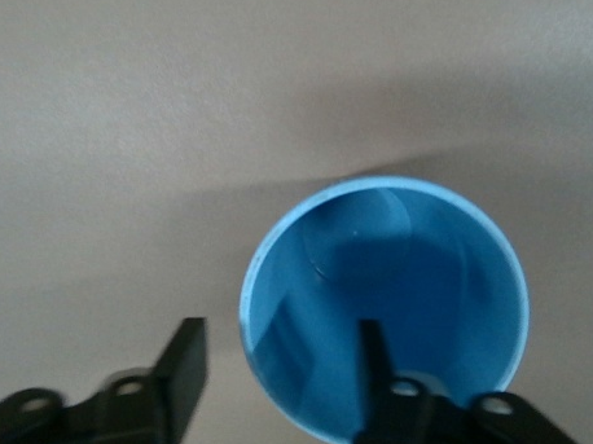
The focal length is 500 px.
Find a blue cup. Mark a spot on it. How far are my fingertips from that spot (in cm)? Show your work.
Where the fingertips would meet: pixel (279, 364), depth ≈ 16.4 cm
Blue cup: pixel (394, 250), depth ≈ 23.2 cm
Forward = object depth - fingertip depth = 23.2 - 16.4 = 6.8 cm
Right of the fingertips ≈ 4.9 cm
Down from the fingertips ≈ -2.7 cm
Distance = √(forward² + right² + down²) = √(6.8² + 4.9² + (-2.7)²) = 8.8 cm
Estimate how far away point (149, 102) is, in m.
0.23
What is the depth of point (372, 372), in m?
0.13
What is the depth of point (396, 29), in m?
0.23
